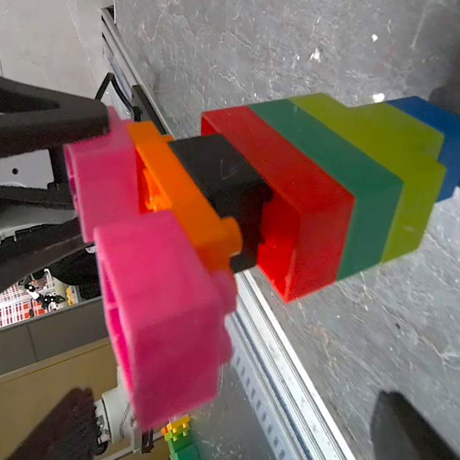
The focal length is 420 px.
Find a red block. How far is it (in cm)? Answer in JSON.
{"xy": [321, 208], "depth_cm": 12.7}
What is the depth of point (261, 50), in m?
0.304
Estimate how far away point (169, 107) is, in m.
0.516
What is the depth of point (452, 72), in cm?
17.6
